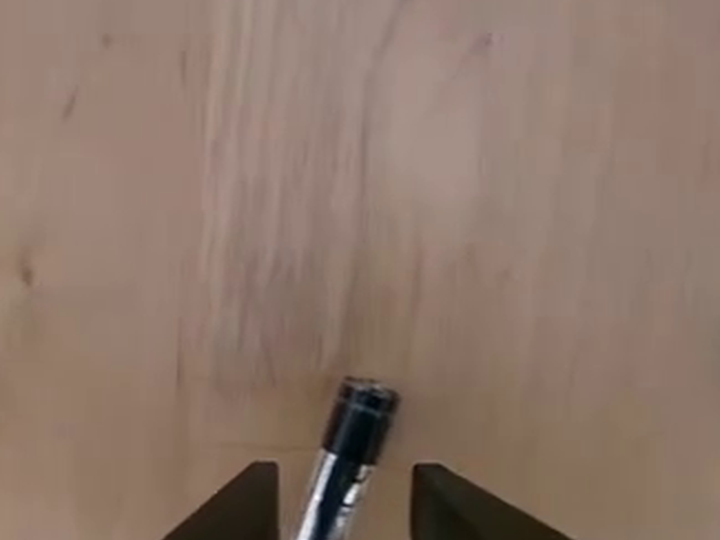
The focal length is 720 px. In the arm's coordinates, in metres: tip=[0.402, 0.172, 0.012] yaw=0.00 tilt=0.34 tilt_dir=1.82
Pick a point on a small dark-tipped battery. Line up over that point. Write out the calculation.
Small dark-tipped battery: pixel (333, 505)
Where the gripper would land: (360, 486)
Error right in the picture ≈ -0.004 m
Error up in the picture ≈ -0.003 m
Picture right, in the arm's axes = (cos(yaw), sin(yaw)) = (cos(0.00), sin(0.00)) = (1.000, 0.000)
Picture up, in the arm's axes = (-sin(yaw), cos(yaw)) = (0.000, 1.000)
Move = error right × picture right + error up × picture up = -0.004 × (1.000, 0.000) + (-0.003) × (0.000, 1.000) = (-0.004, -0.003) m
New position = tip + move = (0.402, 0.172) + (-0.004, -0.003) = (0.398, 0.169) m
Length of the move = √((-0.004)² + (-0.003)²) = 0.005 m
Lined up before the move (within 0.02 m)? 0.005 < 0.02, so yes
